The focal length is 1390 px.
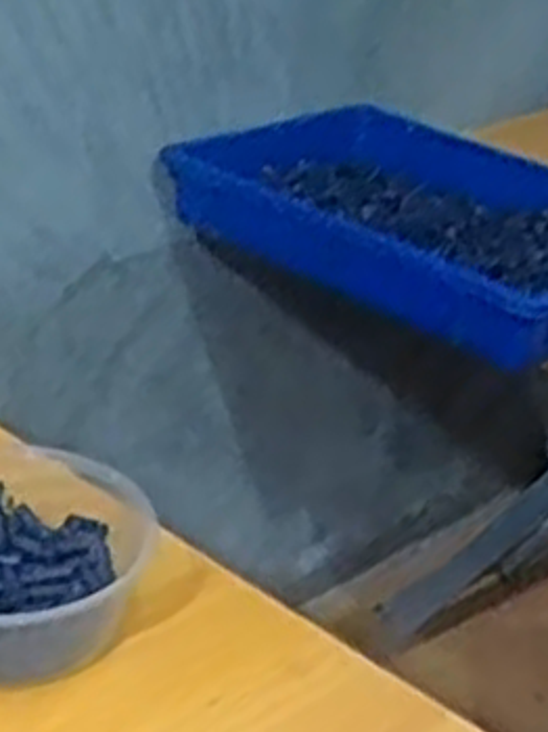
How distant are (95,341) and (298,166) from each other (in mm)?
202

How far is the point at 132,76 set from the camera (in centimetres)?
98.7

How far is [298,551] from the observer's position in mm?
1336

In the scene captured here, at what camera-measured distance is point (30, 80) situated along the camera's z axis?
0.93m

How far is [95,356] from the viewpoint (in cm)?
106.9

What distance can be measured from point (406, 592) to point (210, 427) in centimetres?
29.0

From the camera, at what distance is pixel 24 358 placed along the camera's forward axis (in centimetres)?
102.3

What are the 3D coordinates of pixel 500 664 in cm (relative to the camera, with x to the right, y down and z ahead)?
(21.9, 28.7, 132.4)

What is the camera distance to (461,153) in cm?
99.3

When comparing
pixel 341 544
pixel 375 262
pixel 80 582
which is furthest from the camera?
pixel 341 544

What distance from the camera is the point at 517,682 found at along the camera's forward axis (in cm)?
132.0

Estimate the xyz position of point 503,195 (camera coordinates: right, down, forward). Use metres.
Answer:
(0.156, -0.114, 0.985)

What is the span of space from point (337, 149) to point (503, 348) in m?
0.21

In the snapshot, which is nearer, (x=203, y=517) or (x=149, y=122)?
(x=149, y=122)

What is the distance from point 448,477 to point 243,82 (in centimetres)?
47.0

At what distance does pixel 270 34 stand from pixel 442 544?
548 millimetres

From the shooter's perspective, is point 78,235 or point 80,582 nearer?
point 80,582

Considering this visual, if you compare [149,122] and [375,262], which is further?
[149,122]

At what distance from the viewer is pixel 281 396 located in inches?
49.92

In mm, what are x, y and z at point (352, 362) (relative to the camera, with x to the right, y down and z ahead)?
(70, -1, 1265)

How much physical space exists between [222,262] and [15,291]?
0.17 meters

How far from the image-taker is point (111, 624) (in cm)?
59.5

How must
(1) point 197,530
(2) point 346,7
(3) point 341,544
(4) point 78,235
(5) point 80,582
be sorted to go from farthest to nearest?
(3) point 341,544 > (1) point 197,530 > (2) point 346,7 > (4) point 78,235 > (5) point 80,582
